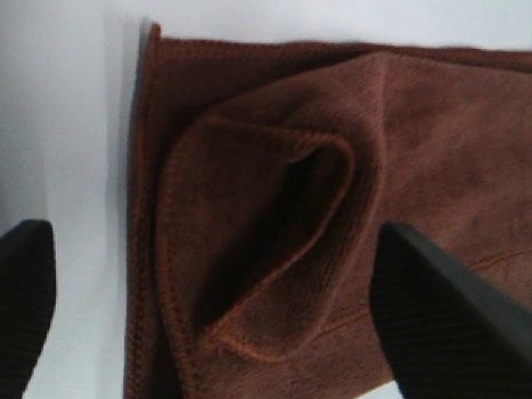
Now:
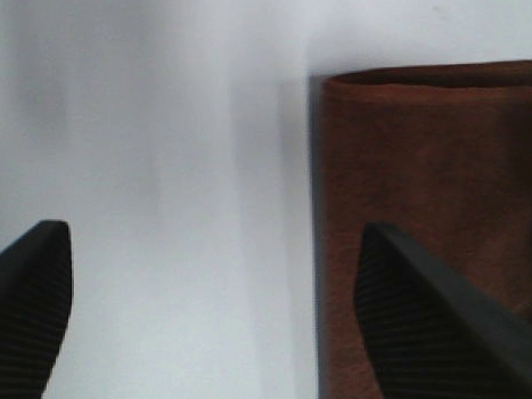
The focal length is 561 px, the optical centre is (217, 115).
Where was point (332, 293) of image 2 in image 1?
[409, 214]
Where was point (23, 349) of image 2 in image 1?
on the gripper
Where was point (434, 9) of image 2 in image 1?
out of view
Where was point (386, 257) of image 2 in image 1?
on the gripper
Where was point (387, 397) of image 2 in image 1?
on the gripper
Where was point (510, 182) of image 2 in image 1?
out of view
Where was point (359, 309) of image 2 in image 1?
on the gripper
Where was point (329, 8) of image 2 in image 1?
out of view
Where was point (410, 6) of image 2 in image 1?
out of view
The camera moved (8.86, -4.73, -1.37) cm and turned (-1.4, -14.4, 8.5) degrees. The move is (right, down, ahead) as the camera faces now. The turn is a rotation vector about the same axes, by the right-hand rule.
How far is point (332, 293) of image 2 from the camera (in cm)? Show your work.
In image 1: (409, 214)
Lens distortion: small
With the camera's turn undone = (409, 214) rotated by (1.4, 14.4, -8.5) degrees = (598, 168)
Shift in x = 598 - 332 = 266 px
Pixels from centre = 598 - 217 = 381 px
Depth = (focal length * move right - pixels from centre * move ahead) / shift = (561 * 8.86 - 381 * (-1.37)) / 266 = (4970.46 - (-521.97)) / 266 = 5492.43 / 266 = 20.6 cm
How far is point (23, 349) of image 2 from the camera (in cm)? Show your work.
In image 1: it moves with the camera, so can't triangulate
Depth ≈ 9.4 cm
